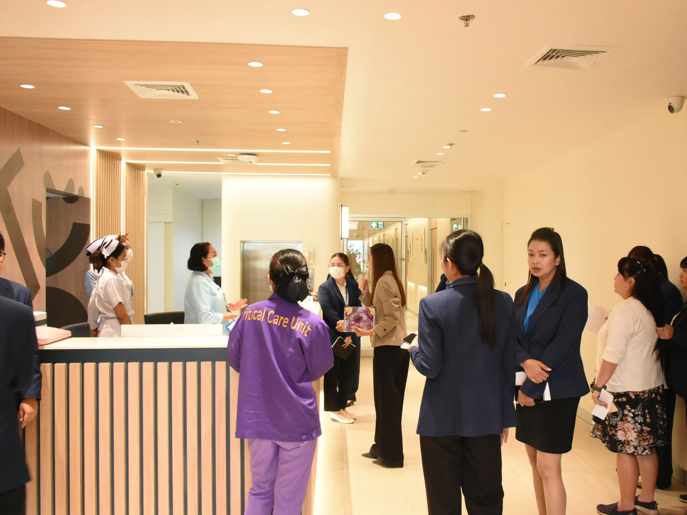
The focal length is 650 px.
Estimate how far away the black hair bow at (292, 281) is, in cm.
290.0
